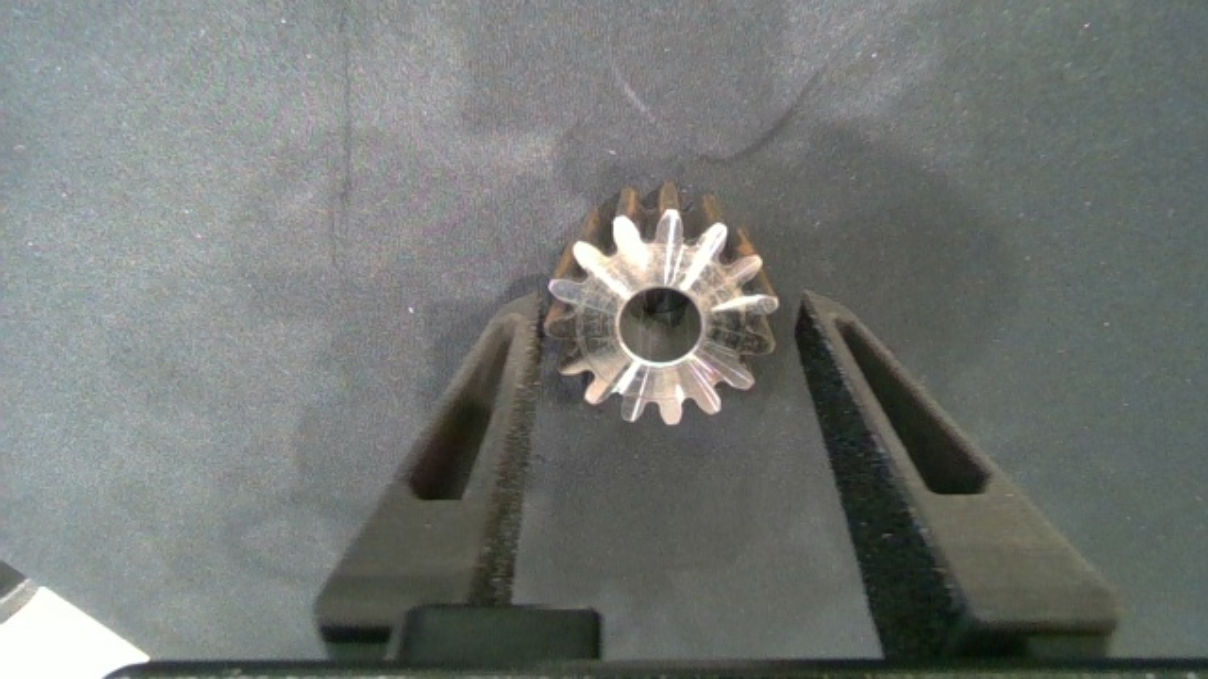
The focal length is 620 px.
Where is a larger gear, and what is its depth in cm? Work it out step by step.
Pixel: (661, 289)
Opposite edges: (587, 242), (731, 386)
Size in pixels = √((731 - 587)² + (386 - 242)²) = 204 px
Actual size ≈ 3.8 cm
Distance = focal length · actual size / size in pixels = 620 · 3.8 / 204 = 11.5 cm
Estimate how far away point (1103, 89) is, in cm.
11.2
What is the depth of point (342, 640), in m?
0.06
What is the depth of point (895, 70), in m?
0.11
